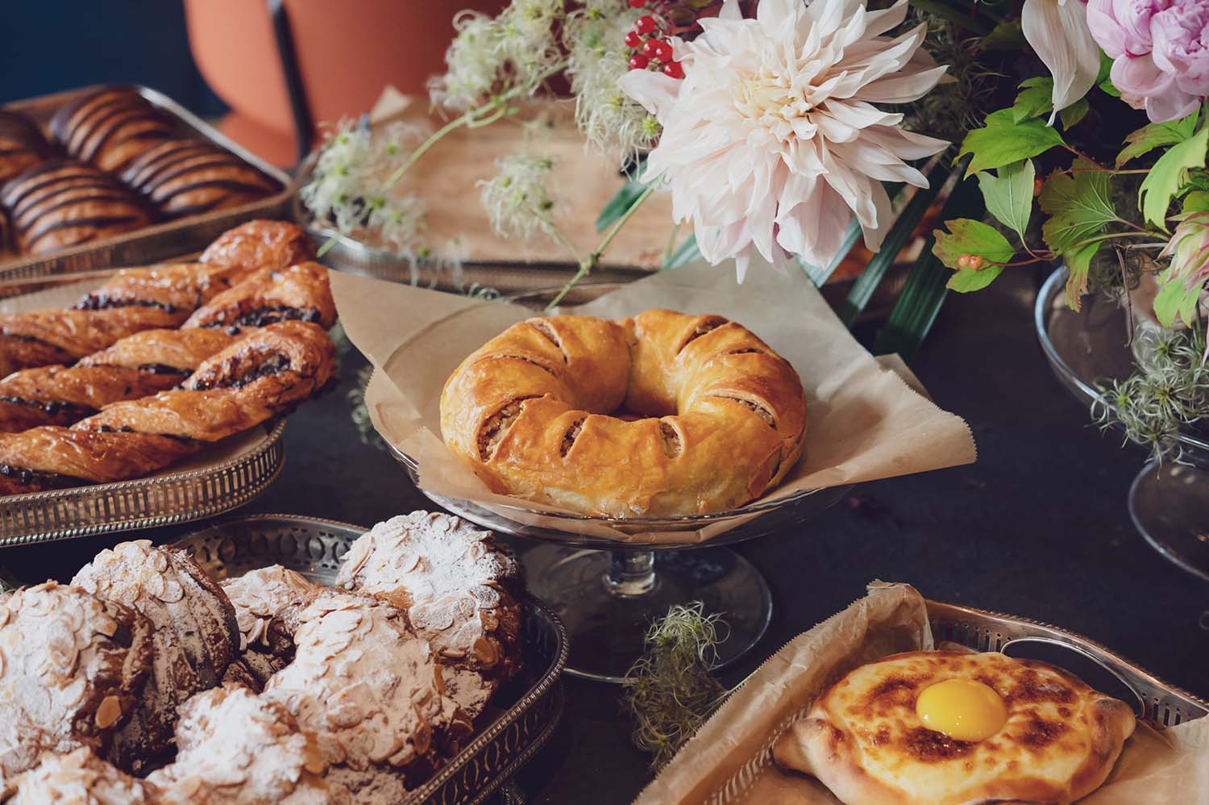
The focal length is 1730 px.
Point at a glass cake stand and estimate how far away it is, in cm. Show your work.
Location: (637, 567)
Edge pixels: (391, 451), (771, 599)
Apparent size = √((771 - 391)² + (599 - 451)²) = 408 px
Physical size ≈ 24.5 cm
Depth = focal length × physical size / apparent size = 1730 × 24.5 / 408 = 103.9 cm
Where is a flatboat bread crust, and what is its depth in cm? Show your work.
Location: (940, 764)
Edge pixels: (776, 742), (1132, 732)
Apparent size = √((1132 - 776)² + (742 - 732)²) = 356 px
Physical size ≈ 17.0 cm
Depth = focal length × physical size / apparent size = 1730 × 17.0 / 356 = 82.6 cm
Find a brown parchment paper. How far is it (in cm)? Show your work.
Location: (766, 306)
Edge pixels: (346, 331), (965, 427)
Apparent size = √((965 - 346)² + (427 - 331)²) = 626 px
Physical size ≈ 38.7 cm
Depth = focal length × physical size / apparent size = 1730 × 38.7 / 626 = 107.0 cm
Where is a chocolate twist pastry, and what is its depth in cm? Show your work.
Location: (195, 178)
Edge pixels: (125, 172), (277, 185)
Apparent size = √((277 - 125)² + (185 - 172)²) = 153 px
Physical size ≈ 13.2 cm
Depth = focal length × physical size / apparent size = 1730 × 13.2 / 153 = 149.3 cm
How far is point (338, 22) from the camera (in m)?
1.977
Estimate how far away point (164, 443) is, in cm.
104.6
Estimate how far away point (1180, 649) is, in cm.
99.4
